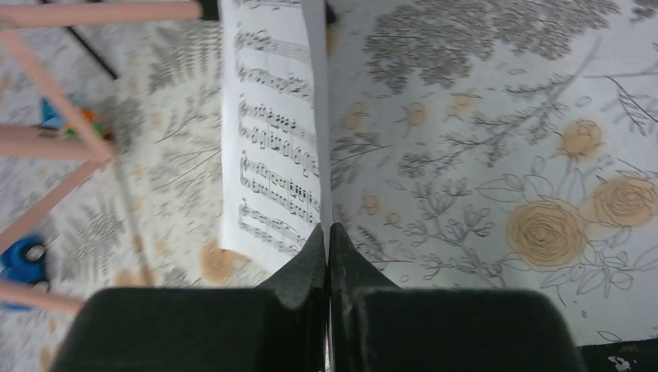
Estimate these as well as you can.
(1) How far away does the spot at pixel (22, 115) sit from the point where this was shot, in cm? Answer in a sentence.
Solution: Along the camera's viewing axis, the spot at pixel (22, 115) is 47.7 cm out.
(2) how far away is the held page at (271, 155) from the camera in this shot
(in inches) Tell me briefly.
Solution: The depth of the held page at (271, 155) is 8.0 in.
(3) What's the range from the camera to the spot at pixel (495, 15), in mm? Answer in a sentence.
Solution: The spot at pixel (495, 15) is at a depth of 201 mm.
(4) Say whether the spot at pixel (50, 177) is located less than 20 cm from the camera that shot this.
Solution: No
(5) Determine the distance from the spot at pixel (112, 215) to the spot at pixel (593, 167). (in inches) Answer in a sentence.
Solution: The vector from the spot at pixel (112, 215) to the spot at pixel (593, 167) has a length of 17.5 in.
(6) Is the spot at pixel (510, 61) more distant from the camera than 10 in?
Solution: No
